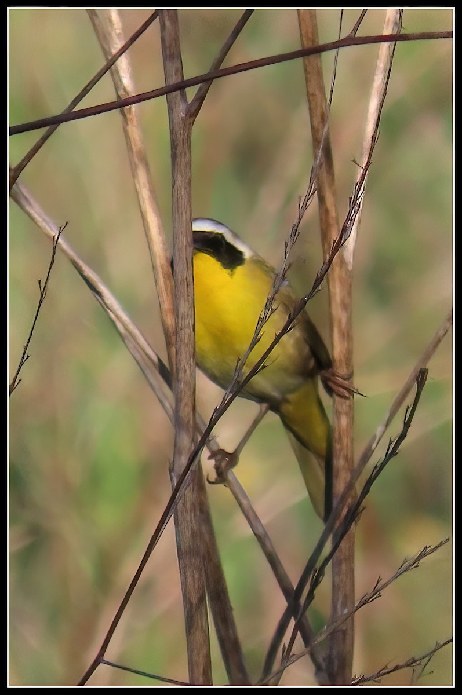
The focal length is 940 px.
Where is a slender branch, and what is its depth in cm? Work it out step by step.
Pixel: (183, 369)
Edges: (173, 14), (197, 680)
Apparent size = √((197 - 173)² + (680 - 14)²) = 666 px
Actual size ≈ 23.0 cm
Depth = focal length · actual size / apparent size = 940 · 23.0 / 666 = 32.5 cm
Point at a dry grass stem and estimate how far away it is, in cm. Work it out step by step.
Pixel: (232, 69)
Edges: (9, 128), (451, 31)
Apparent size = √((451 - 9)² + (128 - 31)²) = 453 px
Actual size ≈ 14.8 cm
Depth = focal length · actual size / apparent size = 940 · 14.8 / 453 = 30.7 cm
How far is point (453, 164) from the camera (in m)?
0.354
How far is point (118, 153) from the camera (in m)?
0.352
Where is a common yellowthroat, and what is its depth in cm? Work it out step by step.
Pixel: (284, 366)
Edges: (197, 220), (330, 506)
Apparent size = √((330 - 197)² + (506 - 220)²) = 315 px
Actual size ≈ 11.9 cm
Depth = focal length · actual size / apparent size = 940 · 11.9 / 315 = 35.5 cm
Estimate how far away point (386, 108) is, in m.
0.350
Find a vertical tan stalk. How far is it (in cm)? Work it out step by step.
Pixel: (341, 355)
Edges: (312, 10), (346, 681)
Apparent size = √((346 - 312)² + (681 - 10)²) = 672 px
Actual size ≈ 25.2 cm
Depth = focal length · actual size / apparent size = 940 · 25.2 / 672 = 35.2 cm
